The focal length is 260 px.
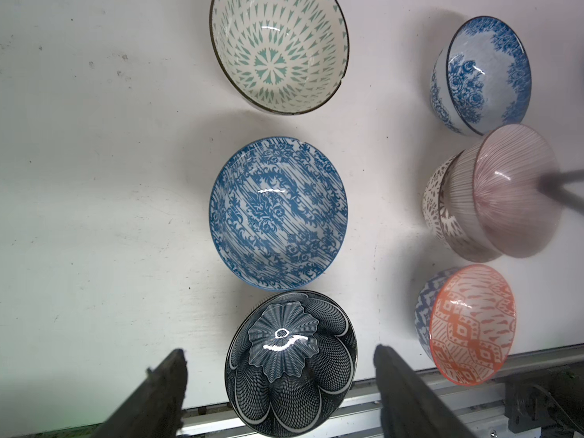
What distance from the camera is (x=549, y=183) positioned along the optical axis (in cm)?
25.8

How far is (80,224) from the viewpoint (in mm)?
220

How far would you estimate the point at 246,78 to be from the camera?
247mm

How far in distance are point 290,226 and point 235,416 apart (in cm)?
18.7

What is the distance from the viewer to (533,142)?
0.253m

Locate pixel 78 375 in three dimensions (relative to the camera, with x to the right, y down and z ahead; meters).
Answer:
(-0.185, 0.126, 0.224)

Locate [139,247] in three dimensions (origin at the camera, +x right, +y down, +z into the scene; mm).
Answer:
(-138, 24, 234)

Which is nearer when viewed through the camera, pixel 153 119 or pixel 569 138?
pixel 153 119

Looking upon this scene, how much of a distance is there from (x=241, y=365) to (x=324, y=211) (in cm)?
14.9

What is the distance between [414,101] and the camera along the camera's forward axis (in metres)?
0.316

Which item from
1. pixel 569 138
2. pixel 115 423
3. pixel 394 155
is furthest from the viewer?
pixel 569 138

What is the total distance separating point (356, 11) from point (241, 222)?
0.838 ft

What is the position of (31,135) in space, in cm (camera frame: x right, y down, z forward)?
(-21.4, -6.5, 20.7)

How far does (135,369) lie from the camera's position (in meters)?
0.238

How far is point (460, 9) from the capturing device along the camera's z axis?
0.333 meters

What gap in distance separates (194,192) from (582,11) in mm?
616

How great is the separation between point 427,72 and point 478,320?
28.6 centimetres

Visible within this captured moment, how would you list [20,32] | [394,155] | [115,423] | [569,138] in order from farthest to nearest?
[569,138] → [394,155] → [20,32] → [115,423]

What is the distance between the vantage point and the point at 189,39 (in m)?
0.241

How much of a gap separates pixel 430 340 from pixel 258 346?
16.8cm

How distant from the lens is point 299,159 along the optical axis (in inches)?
9.29

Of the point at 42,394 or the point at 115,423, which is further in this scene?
the point at 42,394
